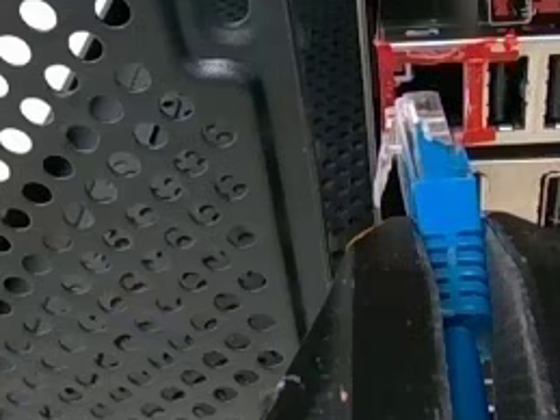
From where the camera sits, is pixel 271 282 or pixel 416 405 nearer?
pixel 416 405

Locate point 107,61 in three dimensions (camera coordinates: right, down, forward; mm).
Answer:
(-24, -21, 123)

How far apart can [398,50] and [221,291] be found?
56mm

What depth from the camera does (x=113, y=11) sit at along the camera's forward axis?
120 mm

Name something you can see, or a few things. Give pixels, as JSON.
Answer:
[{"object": "blue ethernet cable", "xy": [442, 215]}]

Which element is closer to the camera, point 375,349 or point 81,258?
point 375,349

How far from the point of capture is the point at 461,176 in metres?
0.102

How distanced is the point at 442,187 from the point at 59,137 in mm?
63

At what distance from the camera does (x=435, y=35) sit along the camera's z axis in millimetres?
124

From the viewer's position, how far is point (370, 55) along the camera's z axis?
0.413 feet

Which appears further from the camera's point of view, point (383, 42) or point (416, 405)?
point (383, 42)

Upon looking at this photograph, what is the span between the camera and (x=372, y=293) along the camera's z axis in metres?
0.075

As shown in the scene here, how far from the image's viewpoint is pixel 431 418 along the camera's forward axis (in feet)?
0.209

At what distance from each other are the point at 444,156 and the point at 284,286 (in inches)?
2.17

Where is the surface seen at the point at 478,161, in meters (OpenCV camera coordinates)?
(0.032, -0.008, 0.136)

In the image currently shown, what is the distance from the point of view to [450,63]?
0.414 ft

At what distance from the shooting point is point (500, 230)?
0.088 meters

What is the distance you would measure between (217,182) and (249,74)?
2.1cm
